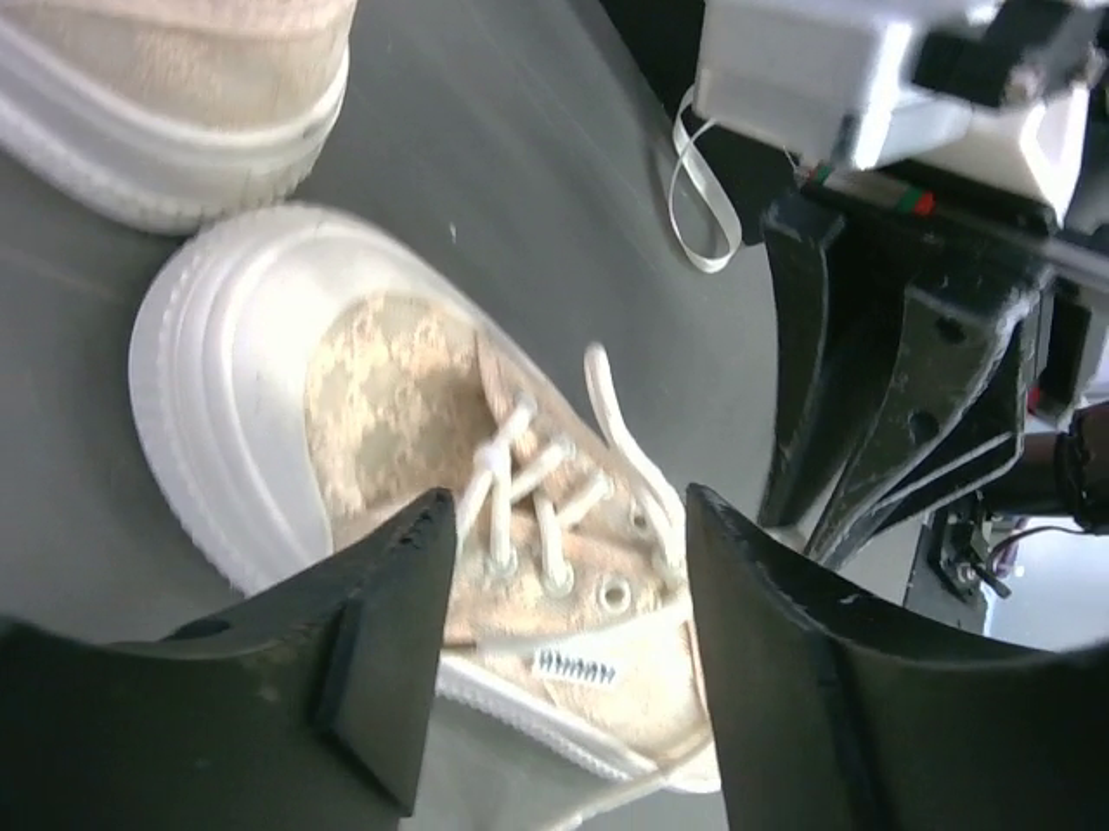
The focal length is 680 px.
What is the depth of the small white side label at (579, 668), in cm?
19.2
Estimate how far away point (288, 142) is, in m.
0.16
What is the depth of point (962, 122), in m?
0.12
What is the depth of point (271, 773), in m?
0.06
